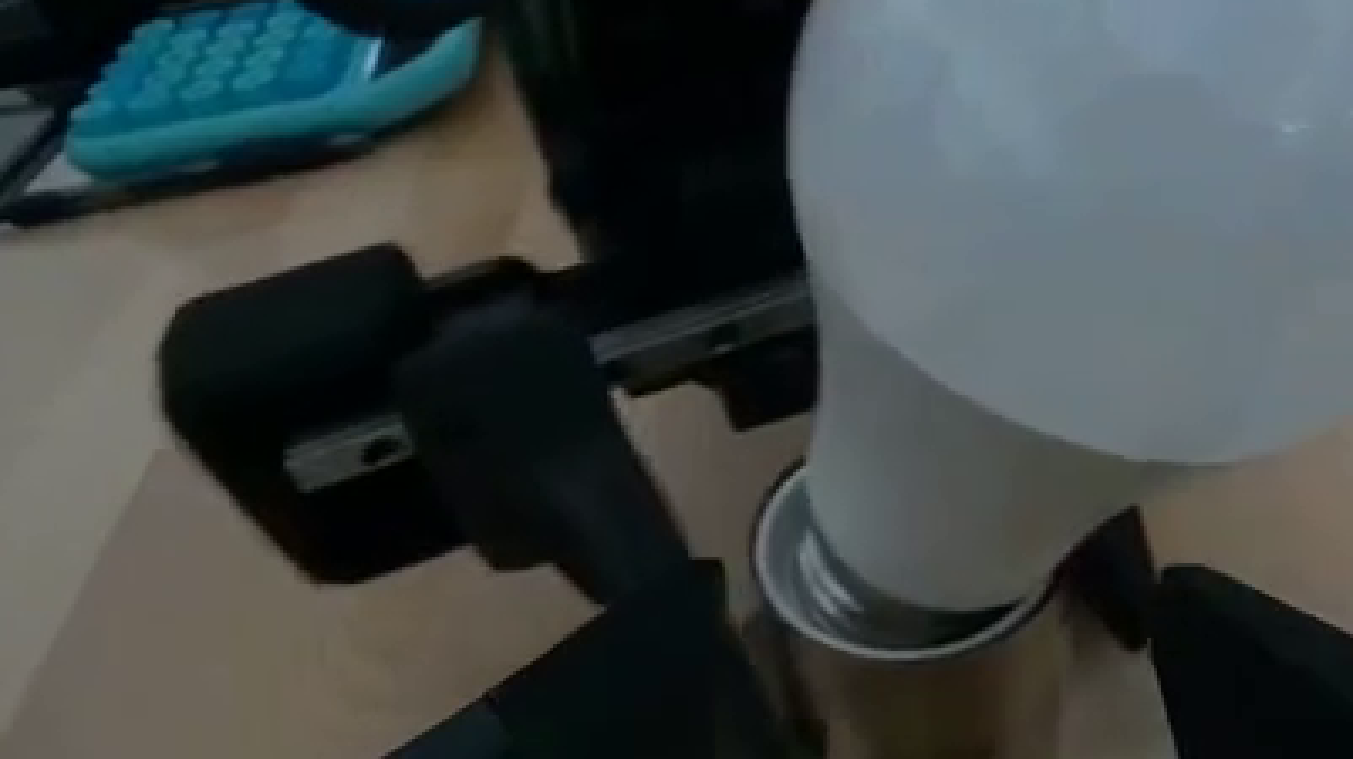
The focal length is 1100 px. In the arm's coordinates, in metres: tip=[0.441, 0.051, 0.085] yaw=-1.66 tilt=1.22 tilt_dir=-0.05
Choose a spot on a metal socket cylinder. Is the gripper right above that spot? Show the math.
Metal socket cylinder: at (926, 683)
Spot straight below the gripper: (938, 598)
Error right in the image ≈ -0.002 m
Error up in the image ≈ 0.014 m (measured parallel to the ground, though from here the point appears below the landing spot)
Image right, in the arm's axes = (cos(yaw), sin(yaw)) = (cos(-1.66), sin(-1.66)) = (-0.089, -0.996)
Image up, in the arm's axes = (-sin(yaw), cos(yaw)) = (0.996, -0.089)
Move = error right · image right + error up · image up = -0.002 · (-0.089, -0.996) + 0.014 · (0.996, -0.089) = (0.014, 0.001) m
New position = tip + move = (0.441, 0.051) + (0.014, 0.001) = (0.455, 0.052) m
Length of the move = √(0.014² + 0.001²) = 0.014 m
Lined up (within 0.02 m)? 0.014 < 0.02, so yes
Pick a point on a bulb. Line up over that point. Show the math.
Bulb: at (1148, 143)
Spot straight below the gripper: (938, 598)
Error right in the image ≈ 0.017 m
Error up in the image ≈ -0.002 m
Image right, in the arm's axes = (cos(yaw), sin(yaw)) = (cos(-1.66), sin(-1.66)) = (-0.089, -0.996)
Image up, in the arm's axes = (-sin(yaw), cos(yaw)) = (0.996, -0.089)
Move = error right · image right + error up · image up = 0.017 · (-0.089, -0.996) + (-0.002) · (0.996, -0.089) = (-0.004, -0.017) m
New position = tip + move = (0.441, 0.051) + (-0.004, -0.017) = (0.437, 0.034) m
Length of the move = √((-0.004)² + (-0.017)²) = 0.017 m
Lined up to begin with (within 0.02 m)? 0.017 < 0.02, so yes
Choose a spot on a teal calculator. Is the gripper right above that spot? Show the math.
Teal calculator: at (241, 82)
Spot straight below the gripper: (938, 598)
Error right in the image ≈ -0.237 m
Error up in the image ≈ 0.311 m
Image right, in the arm's axes = (cos(yaw), sin(yaw)) = (cos(-1.66), sin(-1.66)) = (-0.089, -0.996)
Image up, in the arm's axes = (-sin(yaw), cos(yaw)) = (0.996, -0.089)
Move = error right · image right + error up · image up = -0.237 · (-0.089, -0.996) + 0.311 · (0.996, -0.089) = (0.331, 0.208) m
New position = tip + move = (0.441, 0.051) + (0.331, 0.208) = (0.772, 0.259) m
Length of the move = √(0.331² + 0.208²) = 0.391 m
Lined up (within 0.02 m)? 0.391 ≥ 0.02, so no
